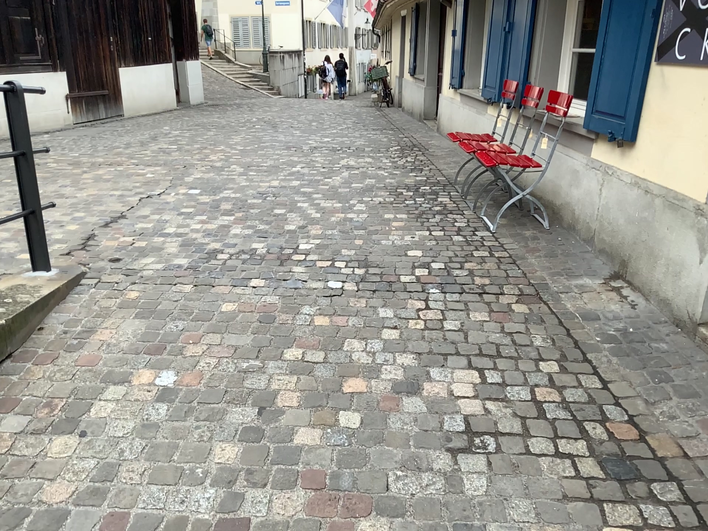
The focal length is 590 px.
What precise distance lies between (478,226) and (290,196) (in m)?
1.66

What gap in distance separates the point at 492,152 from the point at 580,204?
73cm

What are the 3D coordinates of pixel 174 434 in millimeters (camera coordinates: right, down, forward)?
(-613, 593, 2070)

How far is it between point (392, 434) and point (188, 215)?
114 inches

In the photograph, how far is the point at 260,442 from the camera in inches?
80.4

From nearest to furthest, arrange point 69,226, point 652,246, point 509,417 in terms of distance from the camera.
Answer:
point 509,417
point 652,246
point 69,226

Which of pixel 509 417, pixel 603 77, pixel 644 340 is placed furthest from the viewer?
pixel 603 77

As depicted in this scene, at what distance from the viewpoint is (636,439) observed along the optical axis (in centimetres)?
207

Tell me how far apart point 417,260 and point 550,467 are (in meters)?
1.83

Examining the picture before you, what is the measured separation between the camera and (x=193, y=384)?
2348mm

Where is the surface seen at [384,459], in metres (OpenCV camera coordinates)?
(0.12, 0.65, 1.97)

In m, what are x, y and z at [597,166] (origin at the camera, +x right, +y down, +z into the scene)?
(1.49, -0.60, 3.51)

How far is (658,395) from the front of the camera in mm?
2301

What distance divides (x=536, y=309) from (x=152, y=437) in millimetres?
1918

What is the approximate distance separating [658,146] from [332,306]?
70.5 inches

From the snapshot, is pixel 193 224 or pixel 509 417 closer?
pixel 509 417

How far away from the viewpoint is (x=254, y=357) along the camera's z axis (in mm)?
2539

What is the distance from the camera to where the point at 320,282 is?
10.8 feet

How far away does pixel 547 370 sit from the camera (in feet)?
8.10

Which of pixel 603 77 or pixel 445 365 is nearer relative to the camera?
pixel 445 365

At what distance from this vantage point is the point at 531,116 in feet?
14.2

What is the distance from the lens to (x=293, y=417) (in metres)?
2.17

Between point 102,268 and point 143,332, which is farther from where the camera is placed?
point 102,268
